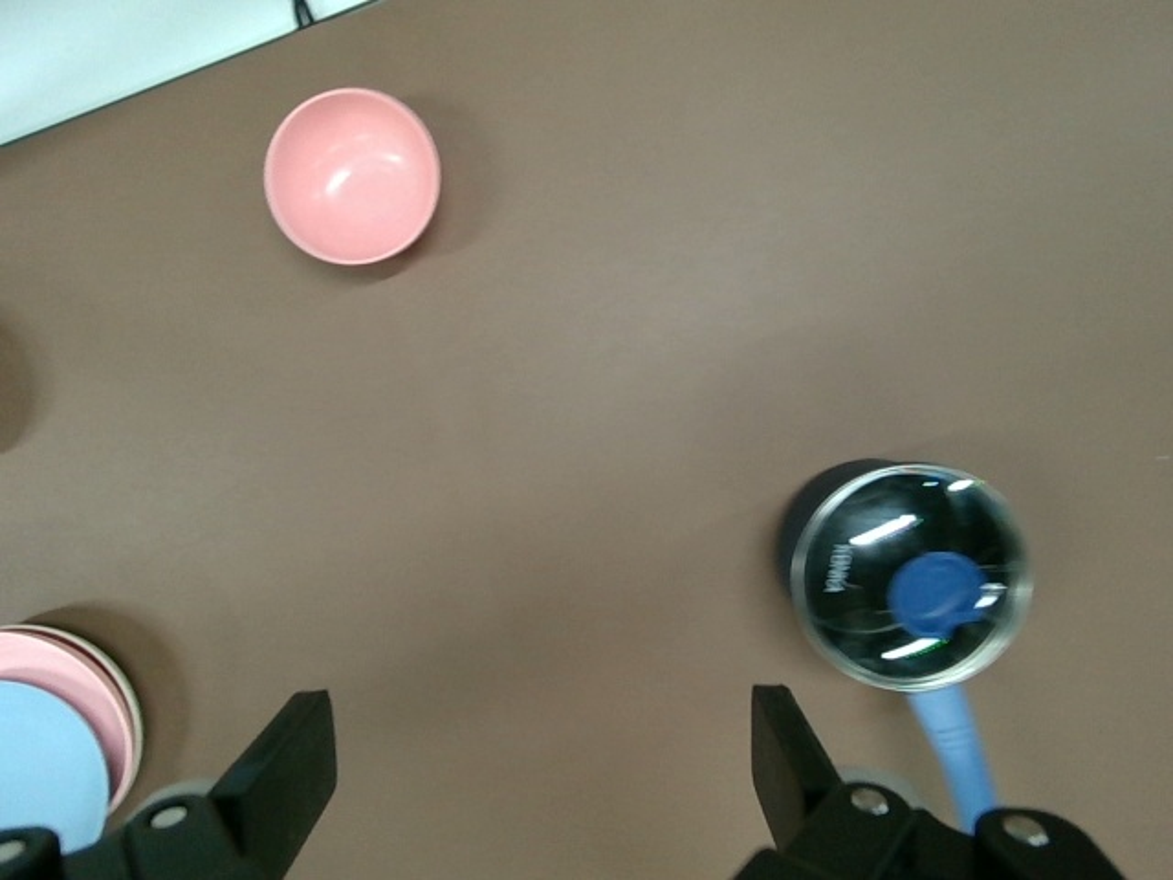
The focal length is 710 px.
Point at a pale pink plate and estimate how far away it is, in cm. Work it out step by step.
Location: (352, 164)
Endpoints: (351, 88), (351, 263)
Size in pixels = 263 − 88 = 175 px
True size ≈ 13.8 cm
Depth = focal length × true size ÷ size in pixels = 710 × 13.8 ÷ 175 = 56.0 cm
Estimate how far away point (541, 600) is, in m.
0.621
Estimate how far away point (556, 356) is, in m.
0.606
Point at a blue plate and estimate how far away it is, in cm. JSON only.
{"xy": [55, 780], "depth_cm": 60.1}
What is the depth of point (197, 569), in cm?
63.1
